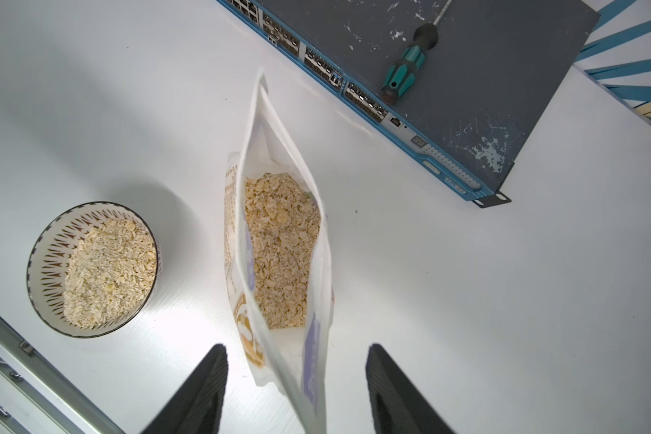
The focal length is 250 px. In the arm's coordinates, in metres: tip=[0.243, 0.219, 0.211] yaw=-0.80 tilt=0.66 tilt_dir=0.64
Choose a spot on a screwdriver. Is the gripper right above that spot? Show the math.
Screwdriver: at (403, 69)
Going straight down, the gripper lands at: (279, 297)
Offset right in the picture ≈ 0.123 m
Offset up in the picture ≈ 0.224 m
Picture right, in the arm's axes = (cos(yaw), sin(yaw)) = (cos(-0.80), sin(-0.80)) = (0.697, -0.717)
Picture up, in the arm's axes = (-sin(yaw), cos(yaw)) = (0.717, 0.697)
Move = offset right × picture right + offset up × picture up = 0.123 × (0.697, -0.717) + 0.224 × (0.717, 0.697) = (0.246, 0.068) m
Target = tip + move = (0.243, 0.219) + (0.246, 0.068) = (0.489, 0.287) m
Distance to move = √(0.246² + 0.068²) = 0.255 m
Lined up (within 0.02 m)? 0.255 ≥ 0.02, so no
